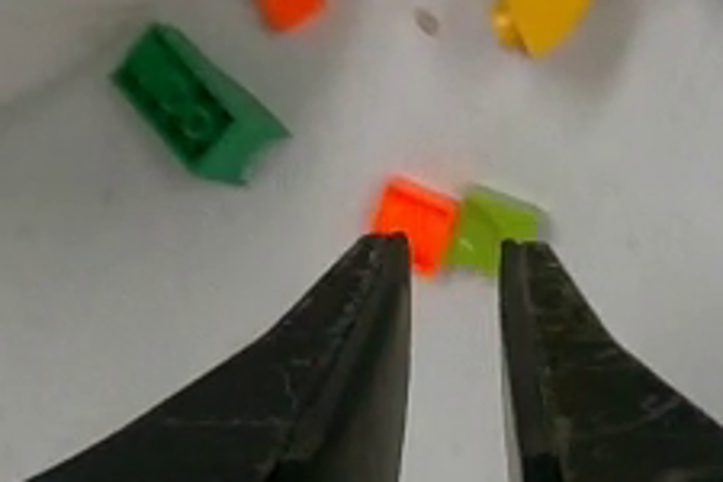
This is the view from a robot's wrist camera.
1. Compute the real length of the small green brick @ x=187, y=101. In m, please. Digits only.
0.035
